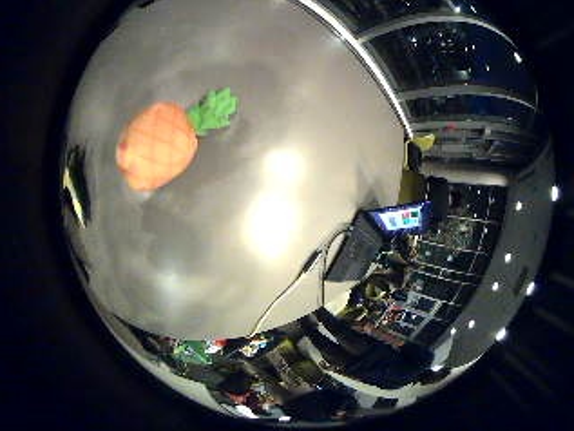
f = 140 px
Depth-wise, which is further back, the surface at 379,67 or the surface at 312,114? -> surface at 379,67
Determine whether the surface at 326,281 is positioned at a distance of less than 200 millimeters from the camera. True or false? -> false
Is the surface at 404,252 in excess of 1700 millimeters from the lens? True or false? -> false
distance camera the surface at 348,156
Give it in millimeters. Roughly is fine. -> 330
